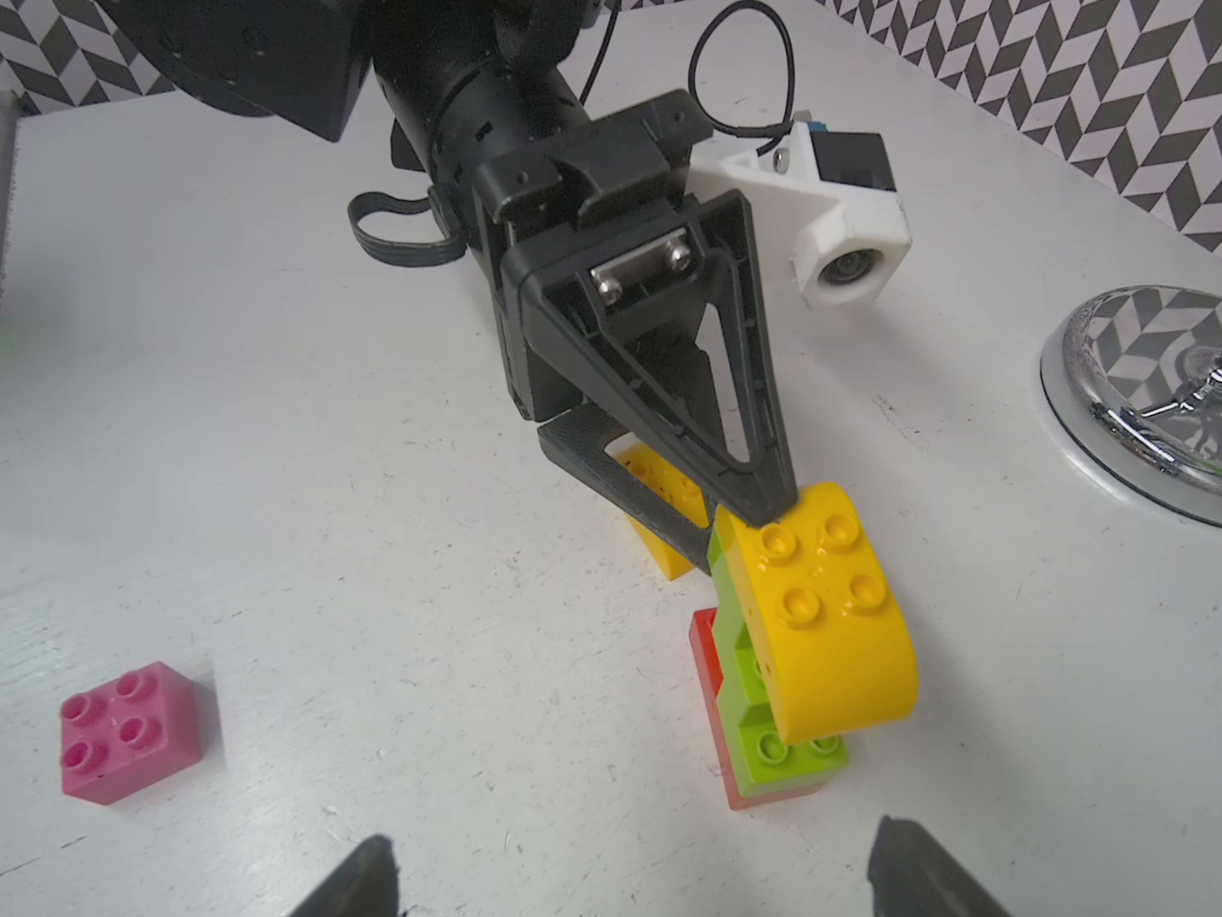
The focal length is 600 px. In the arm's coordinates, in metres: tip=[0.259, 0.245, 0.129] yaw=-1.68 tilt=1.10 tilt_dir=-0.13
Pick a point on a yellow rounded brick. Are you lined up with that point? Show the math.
Yellow rounded brick: pixel (822, 569)
Where the gripper would land if lowered straight down: (580, 916)
Offset right in the picture ~ 0.055 m
Offset up in the picture ~ 0.061 m
Picture right, in the arm's axes = (cos(yaw), sin(yaw)) = (cos(-1.68), sin(-1.68)) = (-0.109, -0.994)
Picture up, in the arm's axes = (-sin(yaw), cos(yaw)) = (0.994, -0.109)
Move = offset right * picture right + offset up * picture up = 0.055 * (-0.109, -0.994) + 0.061 * (0.994, -0.109) = (0.055, -0.061) m
Goal = tip + move = (0.259, 0.245) + (0.055, -0.061) = (0.314, 0.184) m
Length of the move = sqrt(0.055**2 + (-0.061)**2) = 0.082 m
Lined up (within 0.02 m)? 0.082 >= 0.02, so no
